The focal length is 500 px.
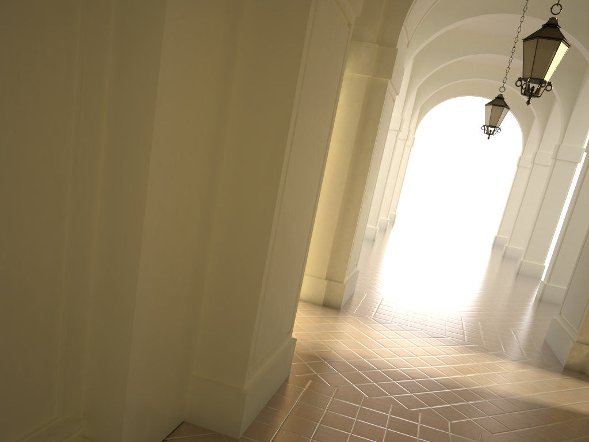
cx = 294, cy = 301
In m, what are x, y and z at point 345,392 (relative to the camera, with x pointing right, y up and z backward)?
(0.54, -0.97, -5.38)

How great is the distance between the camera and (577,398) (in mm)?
6483

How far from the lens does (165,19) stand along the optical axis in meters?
2.59

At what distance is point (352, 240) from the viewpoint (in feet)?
26.6

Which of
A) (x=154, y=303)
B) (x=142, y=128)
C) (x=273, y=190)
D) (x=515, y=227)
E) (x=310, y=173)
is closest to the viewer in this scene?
(x=142, y=128)

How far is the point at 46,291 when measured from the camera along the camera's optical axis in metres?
2.75

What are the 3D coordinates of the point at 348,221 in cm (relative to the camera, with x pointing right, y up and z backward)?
(87, 127, -805)

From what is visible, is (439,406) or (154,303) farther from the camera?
(439,406)

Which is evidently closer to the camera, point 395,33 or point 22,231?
point 22,231

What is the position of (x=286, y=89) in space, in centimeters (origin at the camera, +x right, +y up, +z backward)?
(-5, 146, -346)

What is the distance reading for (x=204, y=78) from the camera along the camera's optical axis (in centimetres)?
312

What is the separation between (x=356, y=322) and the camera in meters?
7.84

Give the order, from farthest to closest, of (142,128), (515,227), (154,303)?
1. (515,227)
2. (154,303)
3. (142,128)

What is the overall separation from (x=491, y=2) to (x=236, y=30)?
1049 cm

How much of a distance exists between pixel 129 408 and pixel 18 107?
1.88 metres

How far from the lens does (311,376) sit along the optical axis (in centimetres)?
561

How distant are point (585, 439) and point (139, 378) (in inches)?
185

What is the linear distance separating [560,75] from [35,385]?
1637cm

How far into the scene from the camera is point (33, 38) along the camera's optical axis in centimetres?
225

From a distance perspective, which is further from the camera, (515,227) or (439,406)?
(515,227)

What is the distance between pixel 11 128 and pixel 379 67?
629 cm

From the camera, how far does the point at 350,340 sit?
22.8 feet

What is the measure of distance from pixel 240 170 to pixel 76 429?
2075 millimetres
